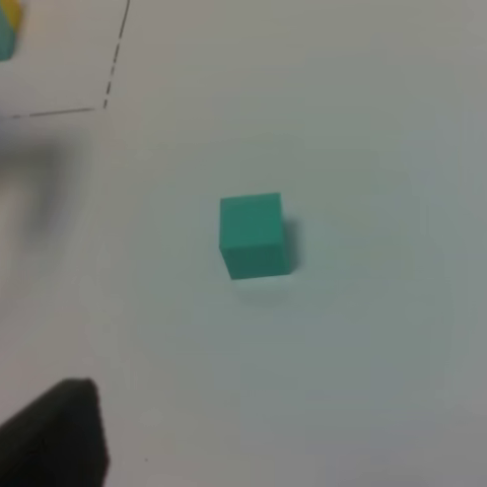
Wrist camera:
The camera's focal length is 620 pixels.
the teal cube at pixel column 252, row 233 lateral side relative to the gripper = left
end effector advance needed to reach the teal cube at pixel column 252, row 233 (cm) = 26.4
